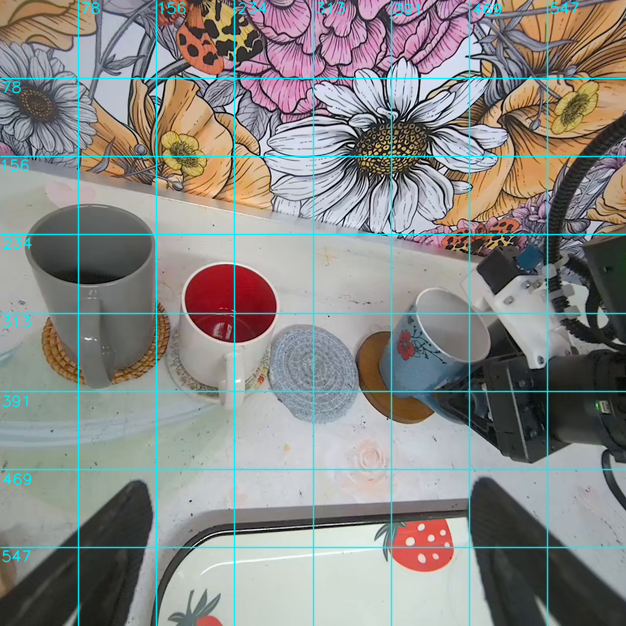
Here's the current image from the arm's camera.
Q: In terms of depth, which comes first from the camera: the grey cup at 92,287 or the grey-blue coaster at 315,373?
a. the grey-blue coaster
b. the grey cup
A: b. the grey cup
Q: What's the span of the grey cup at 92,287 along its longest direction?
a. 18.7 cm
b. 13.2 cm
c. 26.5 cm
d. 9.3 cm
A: b. 13.2 cm
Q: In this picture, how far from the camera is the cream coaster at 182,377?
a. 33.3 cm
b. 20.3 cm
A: a. 33.3 cm
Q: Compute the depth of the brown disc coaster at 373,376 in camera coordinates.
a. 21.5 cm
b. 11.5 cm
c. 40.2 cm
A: c. 40.2 cm
